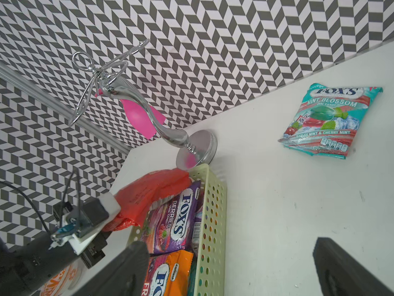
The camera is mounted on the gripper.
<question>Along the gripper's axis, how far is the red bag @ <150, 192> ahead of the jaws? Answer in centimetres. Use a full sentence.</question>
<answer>In the pointing direction, the distance still to close between the jaws and the red bag @ <150, 192> is 18.5 centimetres.</answer>
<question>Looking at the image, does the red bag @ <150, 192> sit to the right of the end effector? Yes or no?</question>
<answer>No.</answer>
